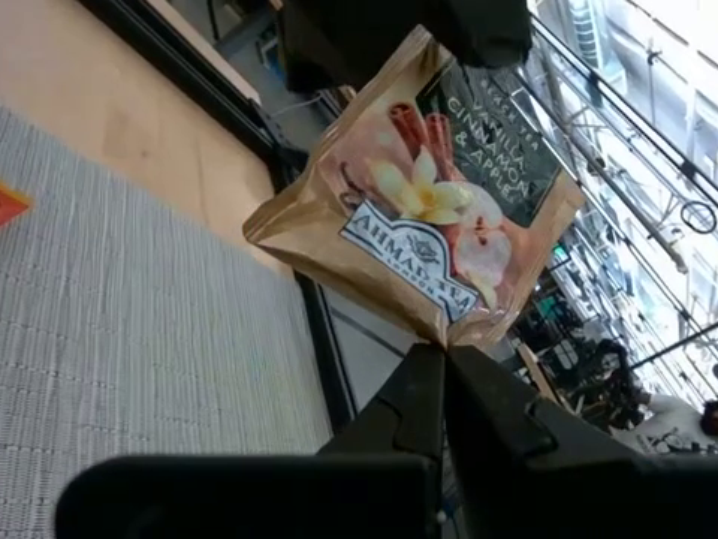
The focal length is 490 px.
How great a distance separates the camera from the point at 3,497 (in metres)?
0.181

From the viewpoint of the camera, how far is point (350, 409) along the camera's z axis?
39.9 centimetres

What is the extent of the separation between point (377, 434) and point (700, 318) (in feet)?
17.071

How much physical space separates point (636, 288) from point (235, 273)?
5005 millimetres

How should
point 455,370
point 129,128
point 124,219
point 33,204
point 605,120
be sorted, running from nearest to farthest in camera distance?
point 455,370 → point 33,204 → point 124,219 → point 129,128 → point 605,120

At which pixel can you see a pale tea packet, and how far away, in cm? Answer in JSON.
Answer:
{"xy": [422, 195], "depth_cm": 10.8}

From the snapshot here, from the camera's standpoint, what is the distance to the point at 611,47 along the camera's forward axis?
14.277 ft

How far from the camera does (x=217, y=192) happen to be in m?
0.452

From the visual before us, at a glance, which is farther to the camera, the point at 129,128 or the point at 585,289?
the point at 585,289

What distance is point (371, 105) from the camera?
0.107 m

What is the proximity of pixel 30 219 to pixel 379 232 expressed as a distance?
0.763 ft

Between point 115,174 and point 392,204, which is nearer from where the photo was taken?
point 392,204

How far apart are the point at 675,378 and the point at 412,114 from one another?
404.7 centimetres

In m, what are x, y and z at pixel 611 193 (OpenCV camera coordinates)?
(2.633, -0.788, 4.851)

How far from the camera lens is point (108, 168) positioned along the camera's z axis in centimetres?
33.5

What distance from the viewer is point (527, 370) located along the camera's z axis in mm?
2435

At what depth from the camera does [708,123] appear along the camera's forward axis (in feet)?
12.116

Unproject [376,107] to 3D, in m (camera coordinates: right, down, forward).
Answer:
(0.004, -0.036, 0.107)
